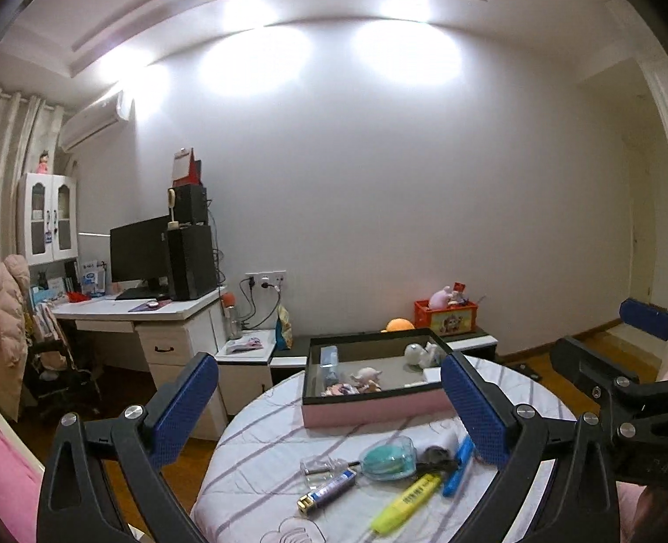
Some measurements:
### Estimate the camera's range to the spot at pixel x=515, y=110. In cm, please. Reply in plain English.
Around 137 cm.

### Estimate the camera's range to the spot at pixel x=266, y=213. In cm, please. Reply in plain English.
Around 147 cm.

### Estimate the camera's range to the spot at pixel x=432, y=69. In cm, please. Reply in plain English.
Around 134 cm.

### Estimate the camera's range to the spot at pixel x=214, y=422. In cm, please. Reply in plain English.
Around 109 cm.

